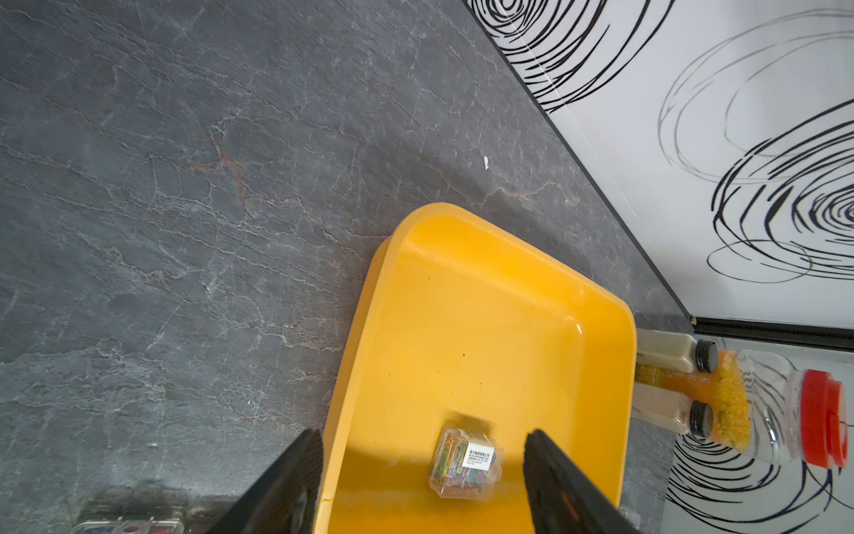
Only counting the approach direction, the tray located at (490, 341) is forward of the fingertip plane by 20 cm.
Horizontally, the tray located at (490, 341) is offset from the gripper to the right.
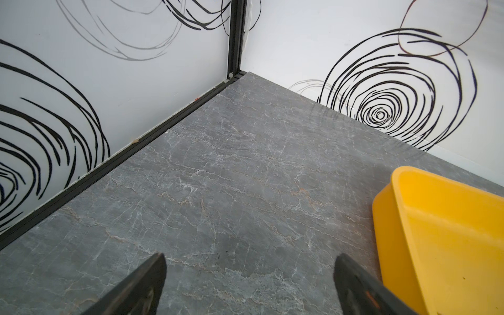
Only counting the approach direction, the yellow storage box located at (438, 220) is forward of the fingertip plane by 16 cm.
Horizontally, the yellow storage box located at (438, 220) is offset from the gripper to the right.
